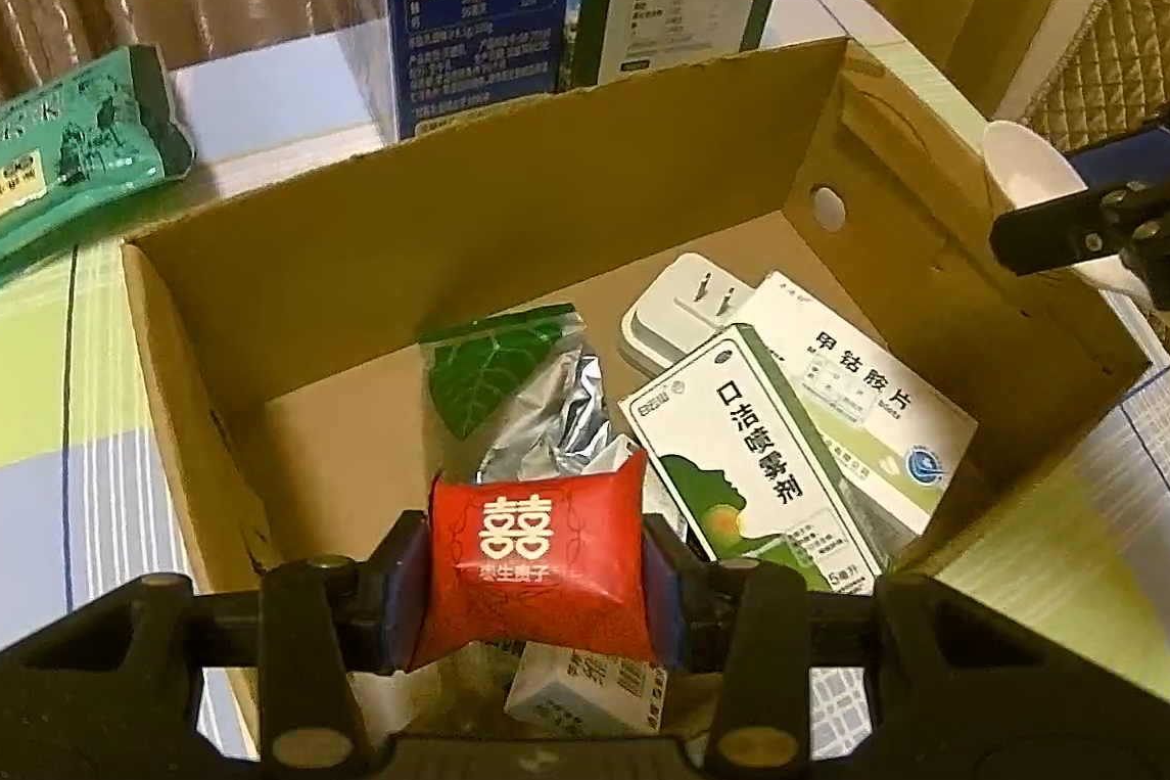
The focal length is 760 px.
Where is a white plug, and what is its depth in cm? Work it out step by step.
Position in the image: (681, 310)
Edges: (630, 361), (722, 269)
Apparent size = sqrt((722 - 630)^2 + (361 - 269)^2) = 130 px
Real size ≈ 6.3 cm
Distance = focal length * real size / apparent size = 760 * 6.3 / 130 = 36.8 cm
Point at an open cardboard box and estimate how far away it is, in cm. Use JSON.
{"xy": [501, 182], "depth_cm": 29.6}
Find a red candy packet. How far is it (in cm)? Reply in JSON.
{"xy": [531, 550], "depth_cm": 10.7}
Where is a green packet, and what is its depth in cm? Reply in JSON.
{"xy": [22, 193], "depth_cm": 34.2}
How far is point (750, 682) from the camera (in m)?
0.069
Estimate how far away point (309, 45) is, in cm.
49.3
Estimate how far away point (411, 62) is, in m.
0.347
